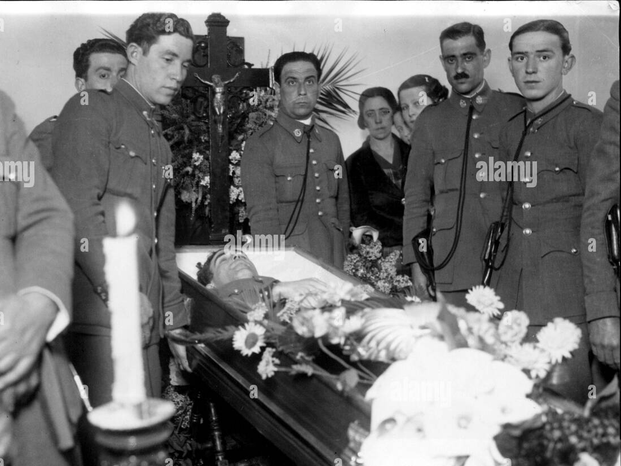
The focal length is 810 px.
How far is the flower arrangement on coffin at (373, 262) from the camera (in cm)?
338.9
